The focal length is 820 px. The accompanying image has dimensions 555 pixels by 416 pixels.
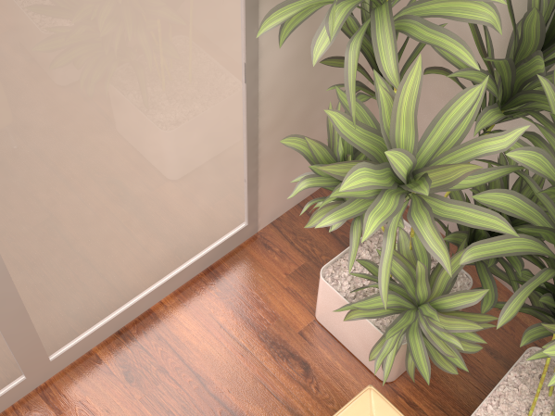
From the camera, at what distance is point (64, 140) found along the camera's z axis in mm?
2304

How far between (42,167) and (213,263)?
1155 mm

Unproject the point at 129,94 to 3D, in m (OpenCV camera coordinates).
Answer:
(-0.41, -0.31, 2.37)

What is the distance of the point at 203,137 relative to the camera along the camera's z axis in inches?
108

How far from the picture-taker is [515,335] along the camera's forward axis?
317cm

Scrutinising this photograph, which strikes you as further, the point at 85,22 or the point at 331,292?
the point at 331,292

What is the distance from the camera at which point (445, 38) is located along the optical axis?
1895 millimetres

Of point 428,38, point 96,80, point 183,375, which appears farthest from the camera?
point 183,375

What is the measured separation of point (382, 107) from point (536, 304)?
1.18m

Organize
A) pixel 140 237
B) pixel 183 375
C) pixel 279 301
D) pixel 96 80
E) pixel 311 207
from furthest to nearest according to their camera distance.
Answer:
pixel 311 207, pixel 279 301, pixel 183 375, pixel 140 237, pixel 96 80

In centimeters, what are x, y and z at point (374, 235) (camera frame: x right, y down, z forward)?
(37, 11, 311)

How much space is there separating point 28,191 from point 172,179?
22.0 inches

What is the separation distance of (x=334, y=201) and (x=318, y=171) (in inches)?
9.2

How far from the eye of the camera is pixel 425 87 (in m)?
3.06

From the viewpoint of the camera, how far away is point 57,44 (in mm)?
2083

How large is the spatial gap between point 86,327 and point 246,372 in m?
0.60

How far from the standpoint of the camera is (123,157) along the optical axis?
2.52 m

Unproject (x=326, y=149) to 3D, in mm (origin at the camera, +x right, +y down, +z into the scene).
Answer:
(137, -160, 2287)

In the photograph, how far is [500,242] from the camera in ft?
7.24

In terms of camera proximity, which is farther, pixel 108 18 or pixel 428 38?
pixel 108 18

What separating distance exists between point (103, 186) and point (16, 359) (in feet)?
2.31

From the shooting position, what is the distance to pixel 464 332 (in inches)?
91.6

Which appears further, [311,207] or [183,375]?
[311,207]
